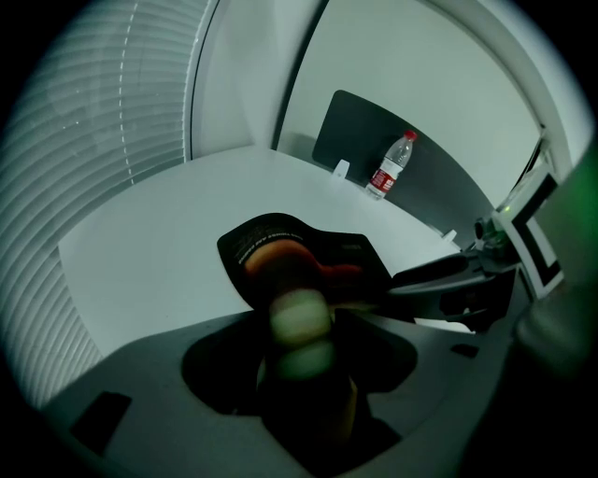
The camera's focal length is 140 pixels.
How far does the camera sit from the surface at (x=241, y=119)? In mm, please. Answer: 350
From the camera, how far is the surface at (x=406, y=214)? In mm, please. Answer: 435
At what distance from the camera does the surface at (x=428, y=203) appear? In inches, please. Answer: 16
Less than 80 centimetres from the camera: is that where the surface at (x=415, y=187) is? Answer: Yes.
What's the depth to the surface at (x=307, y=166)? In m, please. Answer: 0.43
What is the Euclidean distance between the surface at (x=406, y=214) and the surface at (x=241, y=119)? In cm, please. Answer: 65
